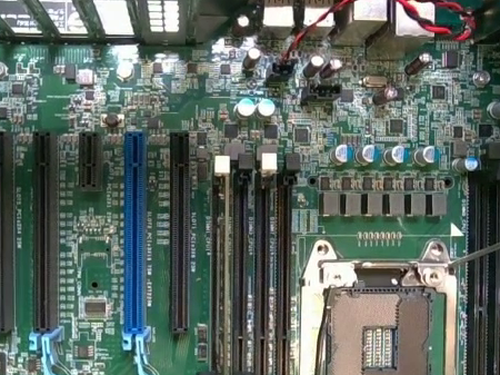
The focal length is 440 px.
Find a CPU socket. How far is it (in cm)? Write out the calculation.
Pixel: (377, 339)
Endpoints: (328, 347), (426, 349)
Apparent size = √((426 - 328)² + (349 - 347)²) = 98 px
Real size ≈ 4.8 cm
Depth = focal length · real size / apparent size = 440 · 4.8 / 98 = 21.6 cm
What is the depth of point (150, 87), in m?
0.205
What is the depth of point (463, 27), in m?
0.205
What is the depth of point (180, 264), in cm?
20.4
